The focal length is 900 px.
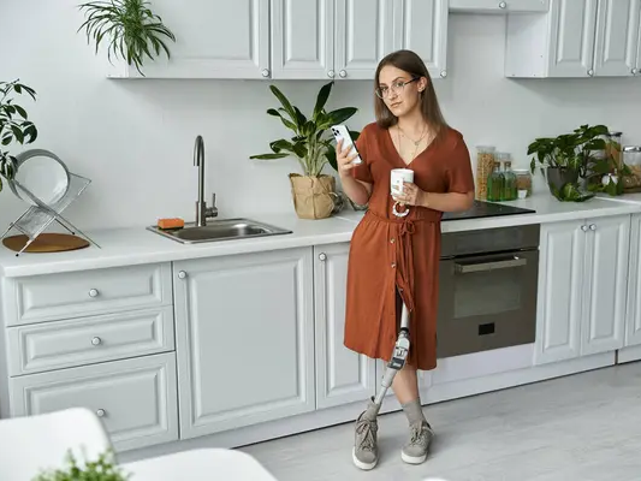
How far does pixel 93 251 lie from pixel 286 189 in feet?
3.60

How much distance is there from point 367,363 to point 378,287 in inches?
18.1

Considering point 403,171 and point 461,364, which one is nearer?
point 403,171

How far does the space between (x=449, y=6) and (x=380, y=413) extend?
1.77 m

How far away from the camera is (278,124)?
3913mm

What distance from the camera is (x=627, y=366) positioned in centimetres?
448

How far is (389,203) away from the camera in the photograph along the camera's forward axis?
3.31m

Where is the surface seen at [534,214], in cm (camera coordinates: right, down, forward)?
(94, -11, 396)

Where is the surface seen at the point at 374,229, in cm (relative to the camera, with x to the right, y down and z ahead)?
(20, -4, 334)

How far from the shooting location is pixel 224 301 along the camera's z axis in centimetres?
333

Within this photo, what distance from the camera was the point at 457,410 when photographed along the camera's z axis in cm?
388

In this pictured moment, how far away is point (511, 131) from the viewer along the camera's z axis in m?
4.58

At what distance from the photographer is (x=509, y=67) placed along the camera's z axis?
4.46 m

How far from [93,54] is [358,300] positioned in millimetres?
1387

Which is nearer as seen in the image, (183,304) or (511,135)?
(183,304)

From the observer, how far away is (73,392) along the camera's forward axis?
10.2 ft

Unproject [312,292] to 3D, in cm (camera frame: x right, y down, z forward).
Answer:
(-3, 20, 351)

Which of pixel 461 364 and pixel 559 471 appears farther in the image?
pixel 461 364

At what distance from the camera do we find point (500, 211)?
3.98 metres

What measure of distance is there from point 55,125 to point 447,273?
1671 mm

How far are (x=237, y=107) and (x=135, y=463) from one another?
2.31 m

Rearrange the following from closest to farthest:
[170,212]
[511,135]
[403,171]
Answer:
[403,171]
[170,212]
[511,135]

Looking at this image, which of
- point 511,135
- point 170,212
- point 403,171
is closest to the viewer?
point 403,171
